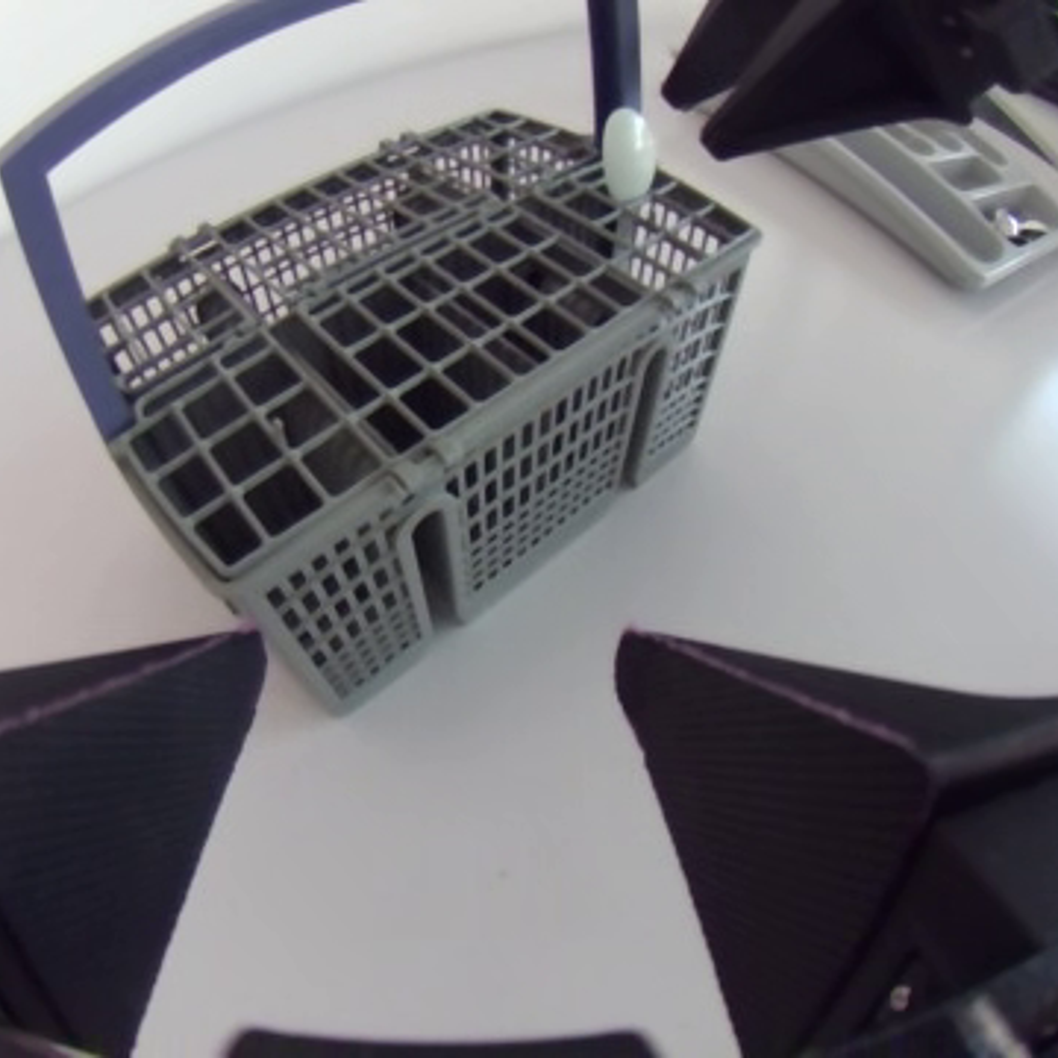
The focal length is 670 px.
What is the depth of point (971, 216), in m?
0.37
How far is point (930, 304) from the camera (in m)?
0.35
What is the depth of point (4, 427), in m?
0.35
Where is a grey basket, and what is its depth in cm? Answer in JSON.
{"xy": [412, 351], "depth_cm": 18.2}
